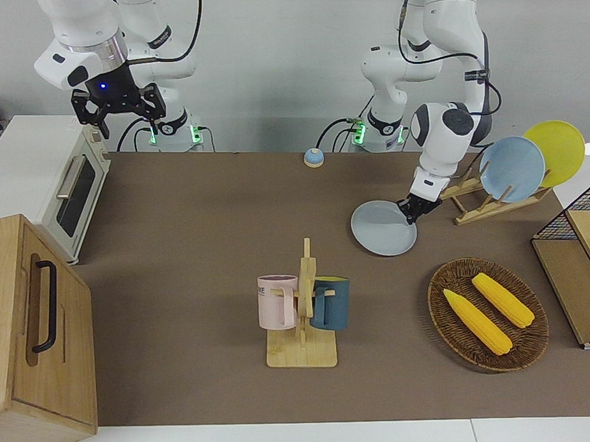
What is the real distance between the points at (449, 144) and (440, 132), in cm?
3.2
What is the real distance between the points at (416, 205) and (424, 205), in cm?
2.6
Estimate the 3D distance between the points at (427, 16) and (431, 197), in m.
0.408
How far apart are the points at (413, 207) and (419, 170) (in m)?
0.135
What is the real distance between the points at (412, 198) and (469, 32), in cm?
39.4
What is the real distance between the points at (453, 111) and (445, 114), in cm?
1.9
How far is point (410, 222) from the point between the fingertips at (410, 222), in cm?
1.6
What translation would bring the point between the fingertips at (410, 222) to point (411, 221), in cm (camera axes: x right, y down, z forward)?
-0.3, -0.2, -2.0
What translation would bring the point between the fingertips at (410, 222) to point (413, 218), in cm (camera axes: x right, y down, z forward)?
-0.3, -1.0, -3.3
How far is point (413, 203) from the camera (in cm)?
99.6
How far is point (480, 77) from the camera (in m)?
0.868
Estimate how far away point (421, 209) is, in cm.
102.2
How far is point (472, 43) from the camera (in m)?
0.838
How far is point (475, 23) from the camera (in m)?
0.827
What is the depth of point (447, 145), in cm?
81.6
